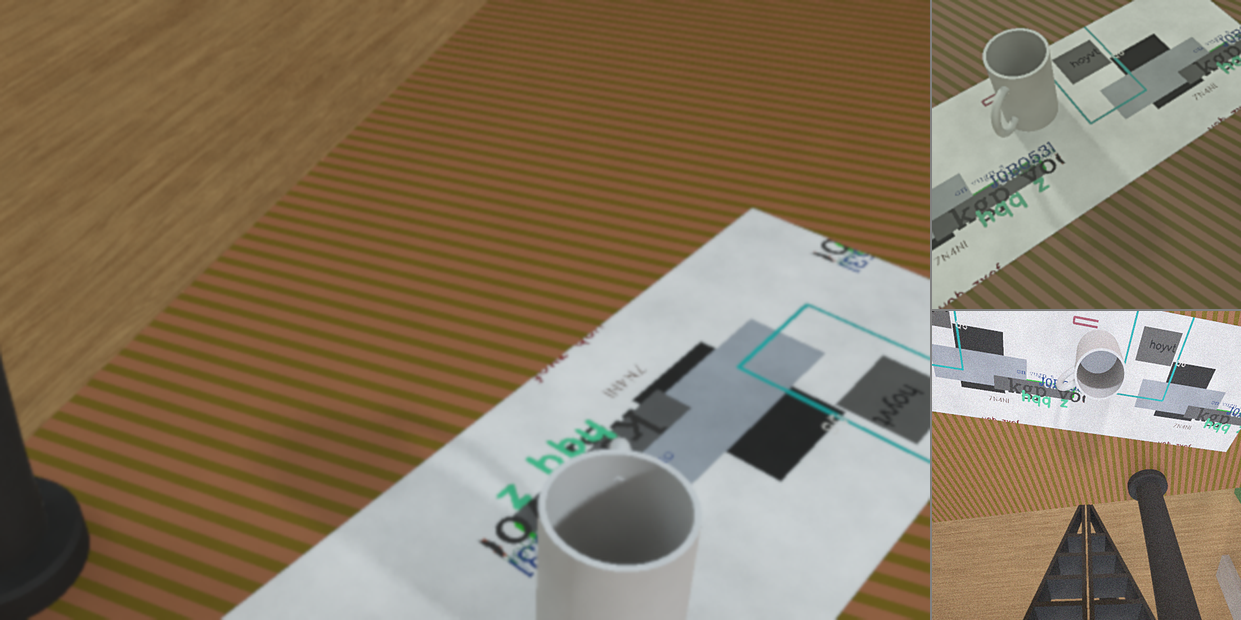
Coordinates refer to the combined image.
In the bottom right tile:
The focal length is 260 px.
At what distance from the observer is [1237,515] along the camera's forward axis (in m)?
1.904

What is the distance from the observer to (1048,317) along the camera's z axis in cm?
38.3

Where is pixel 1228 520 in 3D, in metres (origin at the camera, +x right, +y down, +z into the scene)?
(1.068, 0.414, 1.940)

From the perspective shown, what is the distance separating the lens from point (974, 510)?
664 mm

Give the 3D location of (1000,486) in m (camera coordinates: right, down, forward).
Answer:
(-0.204, 0.048, 0.607)

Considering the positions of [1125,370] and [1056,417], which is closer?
[1125,370]

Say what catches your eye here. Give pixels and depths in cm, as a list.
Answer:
- mug (1096,367): 42.6 cm

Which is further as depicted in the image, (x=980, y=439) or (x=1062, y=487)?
(x=1062, y=487)

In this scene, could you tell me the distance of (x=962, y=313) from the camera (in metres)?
0.380

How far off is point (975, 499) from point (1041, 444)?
24.4cm

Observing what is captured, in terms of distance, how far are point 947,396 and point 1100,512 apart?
1.534 metres

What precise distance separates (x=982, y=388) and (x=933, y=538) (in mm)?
2085

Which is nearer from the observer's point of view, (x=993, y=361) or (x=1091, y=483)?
(x=993, y=361)

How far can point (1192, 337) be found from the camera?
1.313 ft

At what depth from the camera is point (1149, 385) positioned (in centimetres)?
45.1

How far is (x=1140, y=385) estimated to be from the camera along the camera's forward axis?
44.9 centimetres

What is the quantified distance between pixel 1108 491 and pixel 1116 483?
0.105 ft

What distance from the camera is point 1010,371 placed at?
0.434 m
